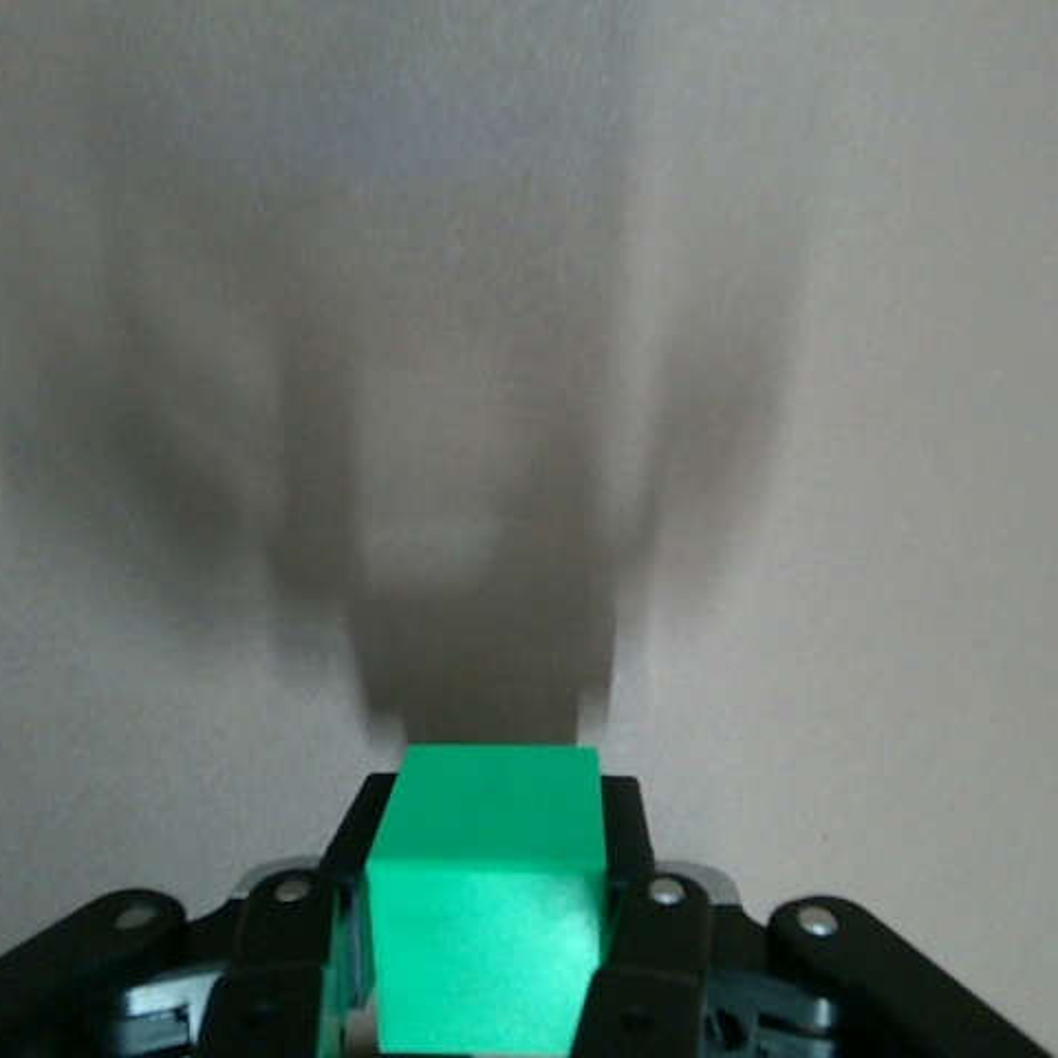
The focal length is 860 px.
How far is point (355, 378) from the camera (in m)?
0.15
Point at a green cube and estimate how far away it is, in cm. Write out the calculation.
Position in the image: (488, 865)
Edge pixels: (371, 900), (605, 900)
Apparent size = 605 - 371 = 234 px
Real size ≈ 3.4 cm
Depth = focal length * real size / apparent size = 860 * 3.4 / 234 = 12.5 cm
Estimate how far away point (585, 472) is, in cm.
15.8
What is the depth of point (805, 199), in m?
0.15
